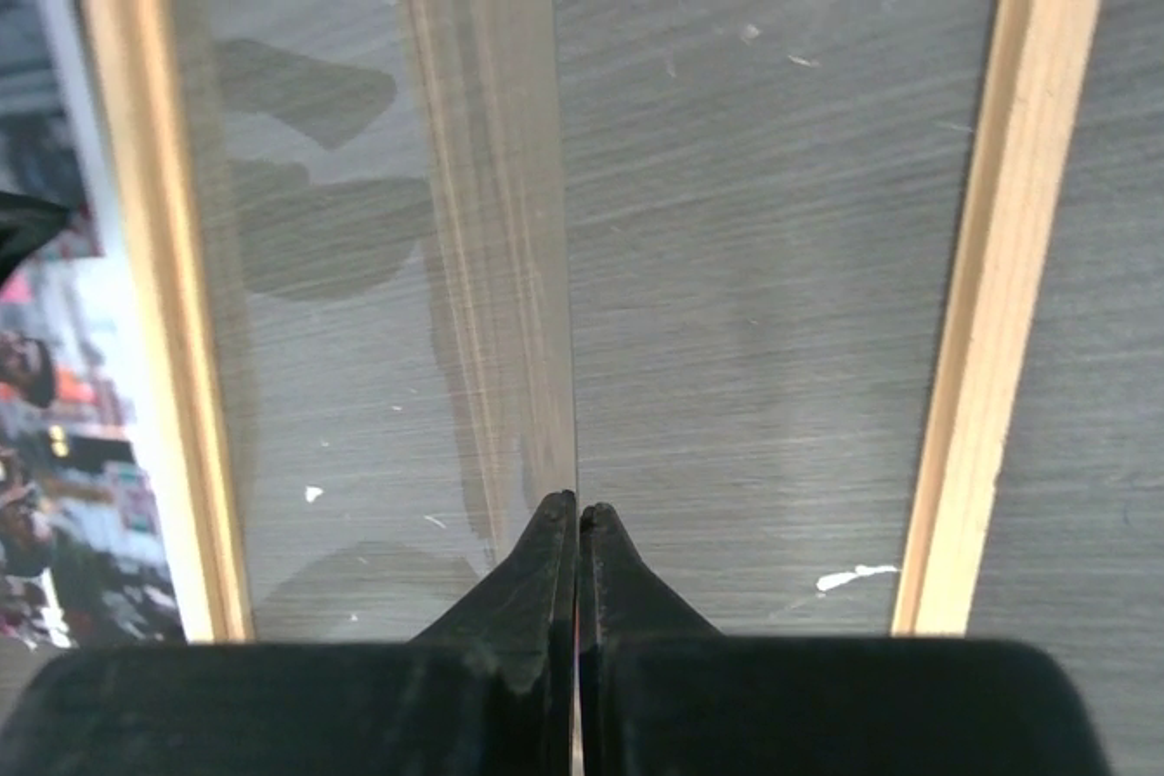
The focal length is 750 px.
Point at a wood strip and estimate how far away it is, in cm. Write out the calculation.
Location: (1005, 238)
Edge pixels: (948, 307), (1029, 324)
Size in pixels = √((1029 − 948)² + (324 − 307)²) = 83 px
Physical size ≈ 2.3 cm
Distance from the camera = focal length × physical size ÷ size in pixels = 750 × 2.3 ÷ 83 = 20.8 cm
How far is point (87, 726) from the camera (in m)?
0.031
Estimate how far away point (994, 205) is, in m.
0.199
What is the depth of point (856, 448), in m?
0.247
